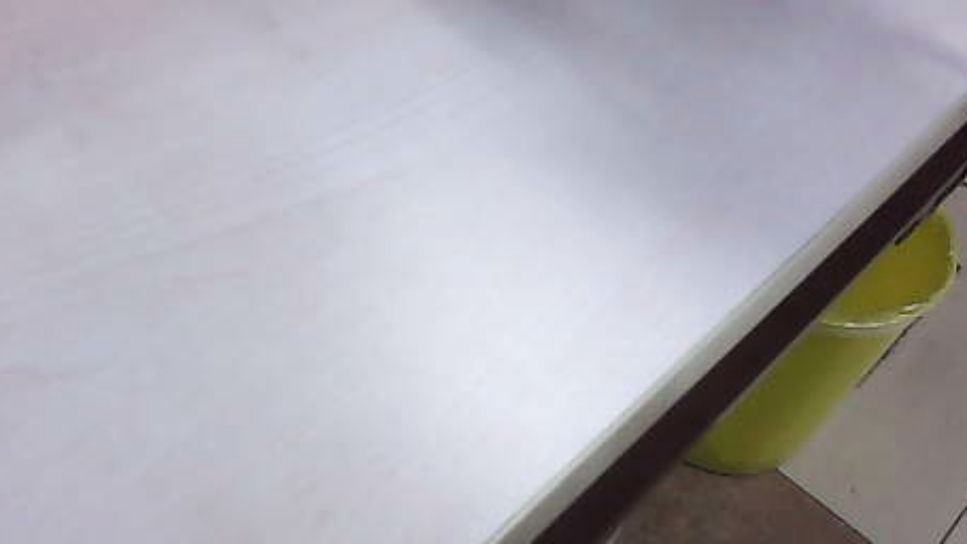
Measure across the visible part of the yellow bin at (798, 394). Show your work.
True size ≈ 31.6 cm
Opposite edges: (721, 470), (953, 238)
Size in the image = √((953 − 721)² + (470 − 238)²) = 328 px
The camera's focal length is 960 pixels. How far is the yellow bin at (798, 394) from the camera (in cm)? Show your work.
Distance = focal length × true size / size in the image = 960 × 31.6 / 328 = 92.5 cm
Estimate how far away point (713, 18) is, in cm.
29.3
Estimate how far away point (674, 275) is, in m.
0.23
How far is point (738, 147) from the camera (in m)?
0.26
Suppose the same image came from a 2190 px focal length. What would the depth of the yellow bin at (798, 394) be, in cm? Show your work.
Distance = focal length × true size / size in the image = 2190 × 31.6 / 328 = 211.0 cm
